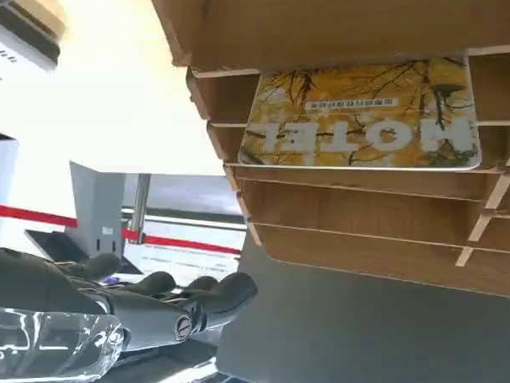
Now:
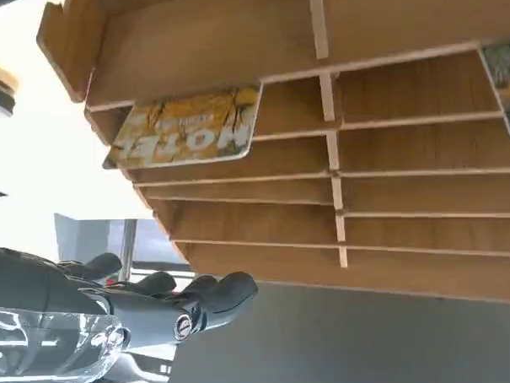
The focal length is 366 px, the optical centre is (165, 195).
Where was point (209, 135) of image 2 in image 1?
[402, 130]
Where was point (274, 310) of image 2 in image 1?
[333, 288]
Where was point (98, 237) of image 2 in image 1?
[113, 184]
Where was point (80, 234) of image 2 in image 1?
[96, 183]
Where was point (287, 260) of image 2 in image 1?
[383, 251]
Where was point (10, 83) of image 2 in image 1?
[55, 28]
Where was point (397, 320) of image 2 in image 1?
[476, 310]
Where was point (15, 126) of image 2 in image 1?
[53, 76]
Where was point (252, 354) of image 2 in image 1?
[308, 333]
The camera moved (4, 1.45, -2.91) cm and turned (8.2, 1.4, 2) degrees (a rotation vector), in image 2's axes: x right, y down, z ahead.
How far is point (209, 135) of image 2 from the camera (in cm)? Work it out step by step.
Same point in image 1: (402, 130)
Lens distortion: small
Corrected for the turn = (402, 130) rotated by (-8.2, -1.4, -2) degrees = (384, 176)
Shift in x = 384 - 209 = 175 px
Pixels from centre = 384 - 165 = 219 px
Depth = (focal length × move right - pixels from centre × move ahead) / shift = (366 × 4 - 219 × (-2.91)) / 175 = (1464 - (-637.29)) / 175 = 2101.29 / 175 = 12.0 cm
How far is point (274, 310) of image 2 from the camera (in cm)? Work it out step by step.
Same point in image 1: (333, 288)
Lens distortion: small
Corrected for the turn = (333, 288) rotated by (-8.2, -1.4, -2) degrees = (334, 339)
Shift in x = 334 - 274 = 60 px
Pixels from centre = 334 - 165 = 169 px
Depth = (focal length × move right - pixels from centre × move ahead) / shift = (366 × 4 - 169 × (-2.91)) / 60 = (1464 - (-491.79)) / 60 = 1955.79 / 60 = 32.6 cm
